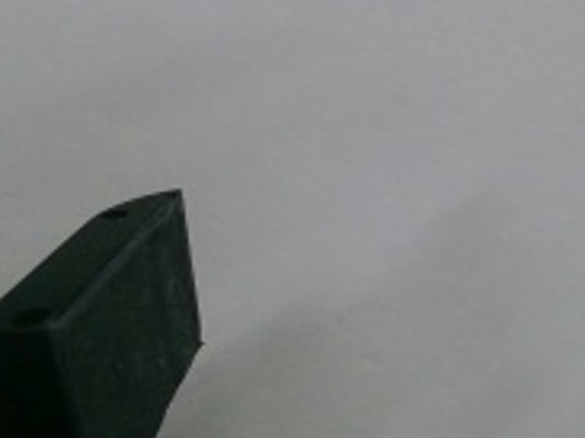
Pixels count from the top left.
**Question:** Depth estimate for pixel 151,362, please. I need it in cm.
**Answer:** The depth is 9.1 cm.

**Question:** How much distance separates the camera from pixel 388,84 (cm)?
**Answer:** Approximately 17.2 cm.

**Question:** What is the depth value of pixel 145,375 (cm)?
**Answer:** It's 8.9 cm away.

**Question:** Judging from the image, how far is pixel 452,113 from pixel 145,375 (cm)?
**Answer:** About 11.0 cm.

**Question:** Taking 10 cm as the threshold, is pixel 452,113 beyond it from the camera?
**Answer:** Yes

**Question:** What distance separates pixel 356,199 from the camera (cm)?
**Answer:** Estimated at 15.3 cm.

